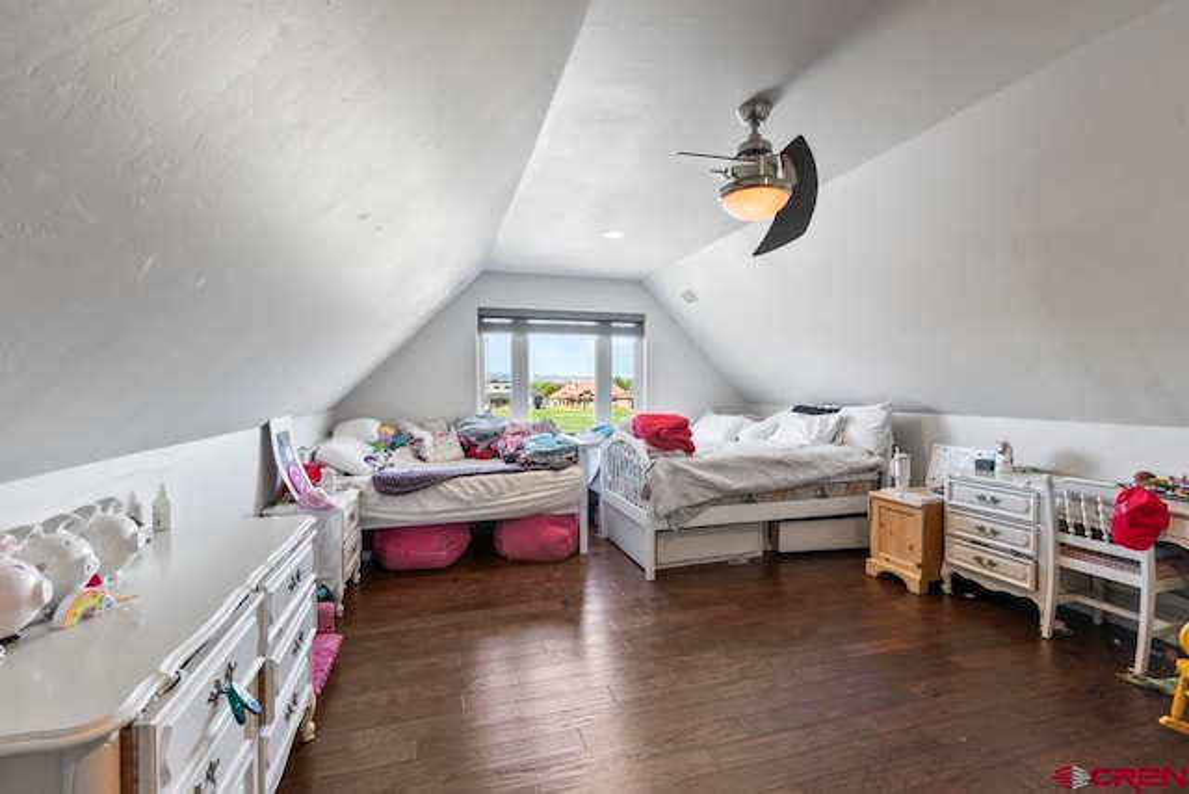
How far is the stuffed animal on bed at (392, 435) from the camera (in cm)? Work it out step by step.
Edge pixels: (376, 439), (411, 439)
Real span: about 28.5 cm
Apparent span = 411 - 376 = 35 px
Focal length: about 530 px
Depth = focal length * real span / apparent span = 530 * 28.5 / 35 = 431.6 cm
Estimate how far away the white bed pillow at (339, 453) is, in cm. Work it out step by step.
Edge pixels: (317, 445), (372, 468)
Real span: about 38.4 cm
Apparent span = sqrt((372 - 317)^2 + (468 - 445)^2) = 60 px
Depth = focal length * real span / apparent span = 530 * 38.4 / 60 = 339.2 cm
